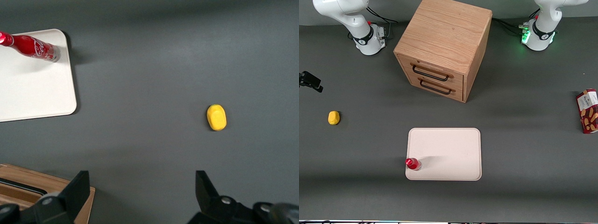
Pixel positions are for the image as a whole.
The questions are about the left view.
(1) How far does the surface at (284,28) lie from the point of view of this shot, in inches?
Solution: Around 20.7 inches.
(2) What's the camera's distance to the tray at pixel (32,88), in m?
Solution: Around 0.576 metres.
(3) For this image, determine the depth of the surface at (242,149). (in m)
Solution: Around 0.578 metres.
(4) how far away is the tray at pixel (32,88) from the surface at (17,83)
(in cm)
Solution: Around 5.4 centimetres.
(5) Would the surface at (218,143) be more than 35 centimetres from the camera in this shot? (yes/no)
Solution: Yes.
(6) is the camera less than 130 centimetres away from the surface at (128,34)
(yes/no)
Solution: Yes.
